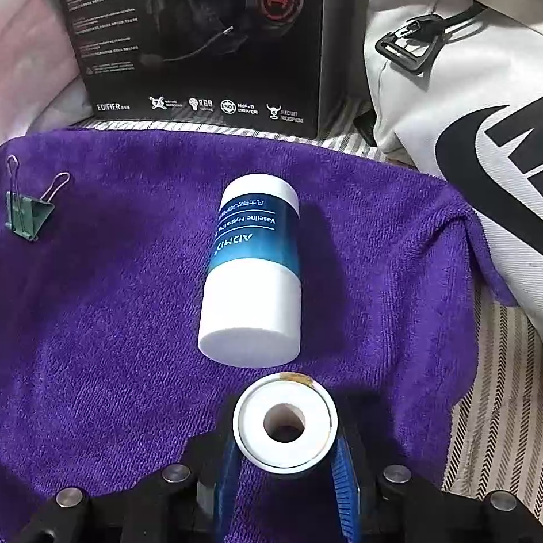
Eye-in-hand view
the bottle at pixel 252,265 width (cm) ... 3.4
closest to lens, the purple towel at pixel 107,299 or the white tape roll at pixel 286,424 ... white tape roll
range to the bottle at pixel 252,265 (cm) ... 11.7
